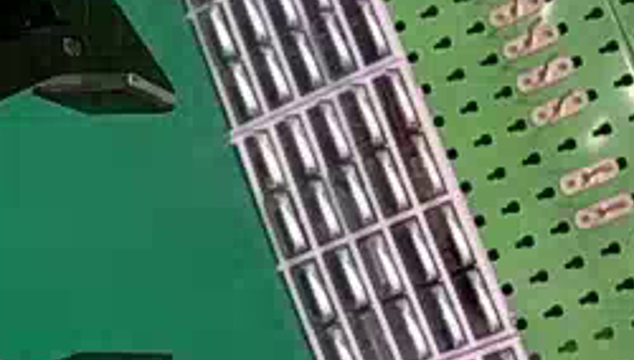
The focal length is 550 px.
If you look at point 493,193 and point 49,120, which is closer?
point 49,120

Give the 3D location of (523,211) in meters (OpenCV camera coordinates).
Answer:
(0.275, 0.041, 0.699)

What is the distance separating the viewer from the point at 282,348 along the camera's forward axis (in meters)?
0.577

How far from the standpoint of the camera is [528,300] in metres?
0.682

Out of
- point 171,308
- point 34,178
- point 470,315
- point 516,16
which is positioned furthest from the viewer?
point 516,16

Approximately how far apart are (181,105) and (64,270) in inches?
10.13

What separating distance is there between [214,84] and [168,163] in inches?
7.38

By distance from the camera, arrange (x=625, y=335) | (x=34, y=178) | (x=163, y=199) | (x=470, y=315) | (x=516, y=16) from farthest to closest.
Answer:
(x=516, y=16)
(x=625, y=335)
(x=470, y=315)
(x=163, y=199)
(x=34, y=178)

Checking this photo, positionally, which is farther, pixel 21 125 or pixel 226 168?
pixel 226 168

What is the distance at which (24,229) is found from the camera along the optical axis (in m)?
0.379

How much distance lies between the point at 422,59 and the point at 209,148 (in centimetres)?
33.0

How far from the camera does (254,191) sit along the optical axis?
0.661 meters

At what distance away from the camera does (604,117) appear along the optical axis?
67.9cm

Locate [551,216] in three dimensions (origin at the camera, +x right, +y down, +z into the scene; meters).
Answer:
(0.309, 0.047, 0.686)

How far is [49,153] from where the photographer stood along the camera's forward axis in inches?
16.48

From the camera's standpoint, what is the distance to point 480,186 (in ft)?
2.372

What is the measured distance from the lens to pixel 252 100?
2.220 feet

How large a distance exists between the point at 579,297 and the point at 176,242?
1.631 feet

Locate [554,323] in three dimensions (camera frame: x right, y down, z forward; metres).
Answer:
(0.310, 0.187, 0.667)

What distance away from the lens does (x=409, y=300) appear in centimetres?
58.7

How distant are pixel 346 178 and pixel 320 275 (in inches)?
4.44

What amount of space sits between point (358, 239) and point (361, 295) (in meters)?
0.063

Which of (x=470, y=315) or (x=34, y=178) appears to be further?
(x=470, y=315)
